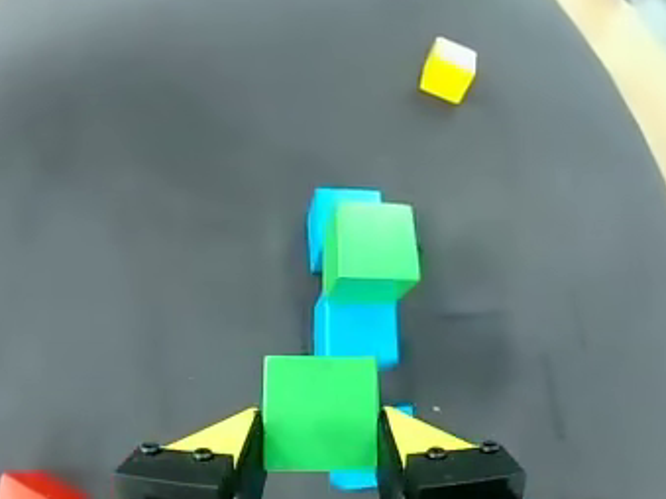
What is the distance between the camera and the yellow cube located at (450, 61)? [millimeters] Tell me briefly. The depth is 243 mm.
Does the green cube located at (319, 403) stretch wider than 70 mm? Answer yes or no. No
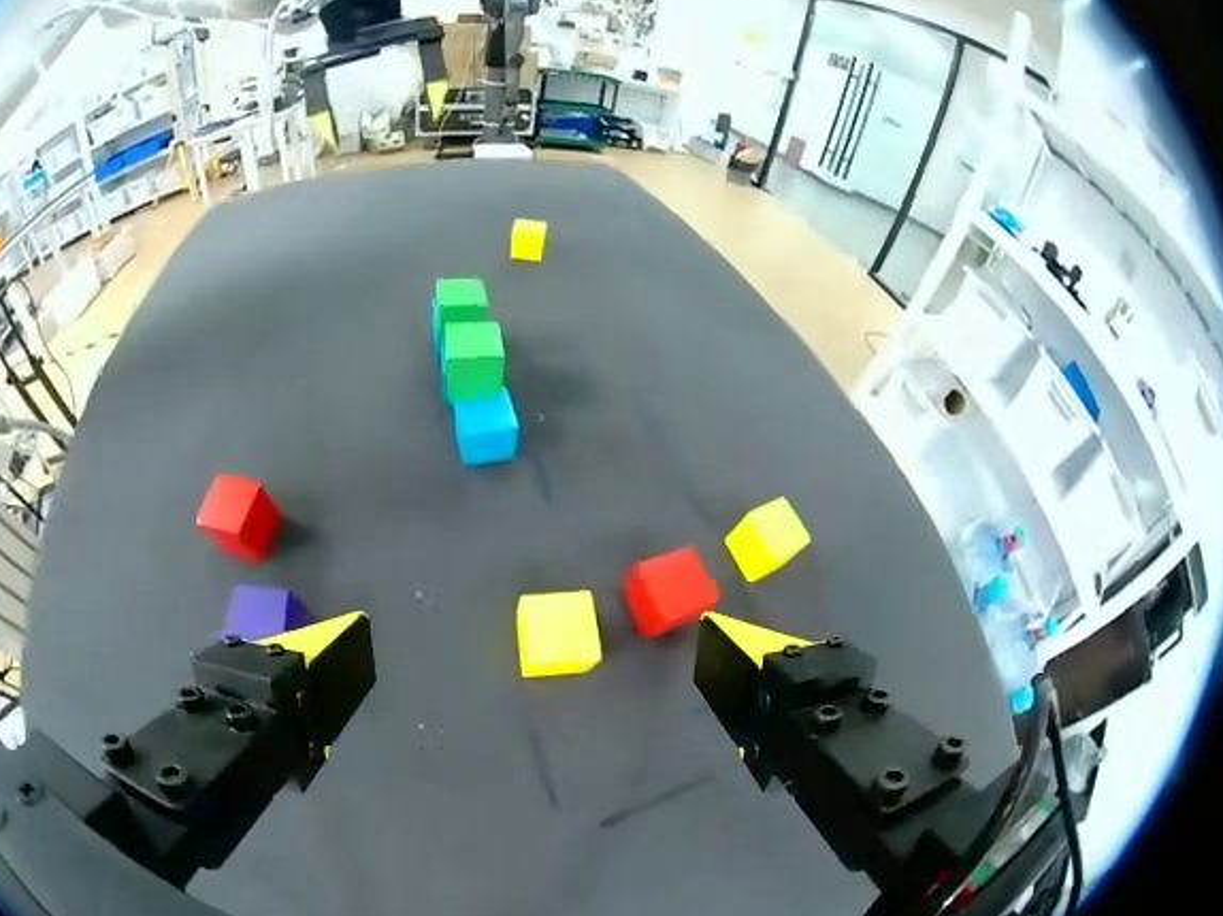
What is the distance between the camera and the red cube located at (672, 589)? [millimeters] Tell me briefly. The depth is 188 mm.
Does the yellow cube located at (559, 625) stretch wider than 10 mm? Answer yes or no. Yes
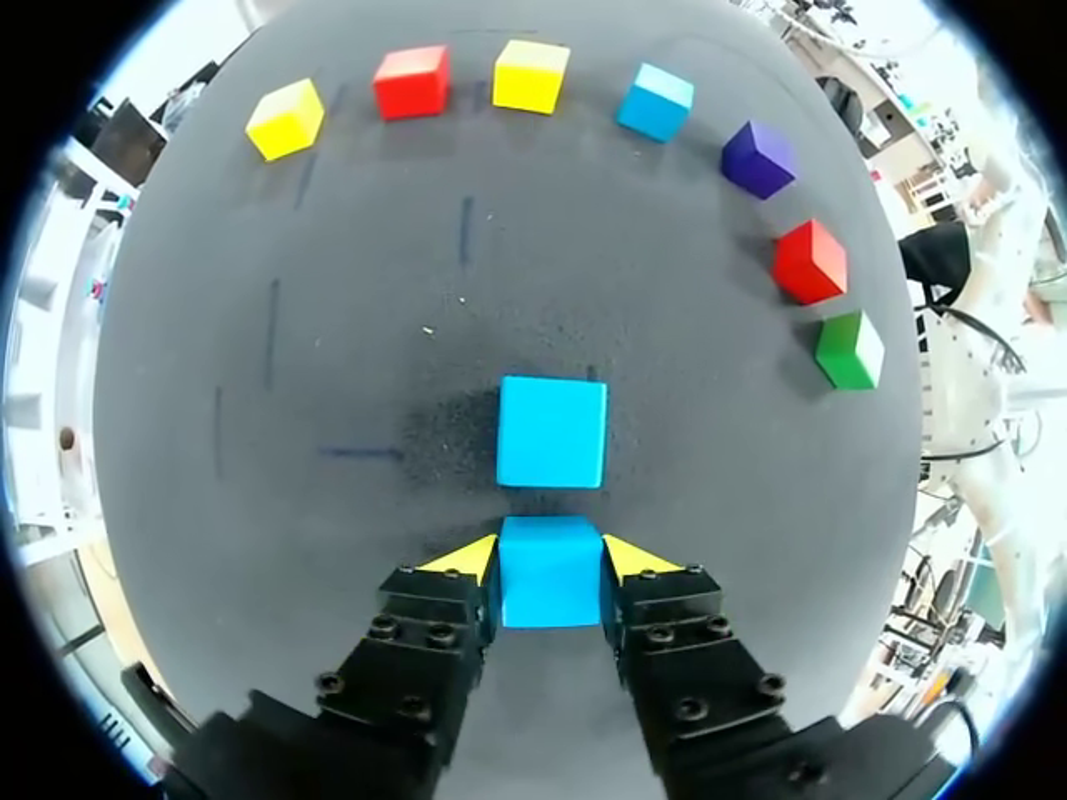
What is the distance between the camera and the straddled blue cube located at (554, 417)? [millimeters] Tell me briefly. The depth is 96 mm.
Does the straddled blue cube located at (554, 417) stretch wider than 70 mm? Answer yes or no. No
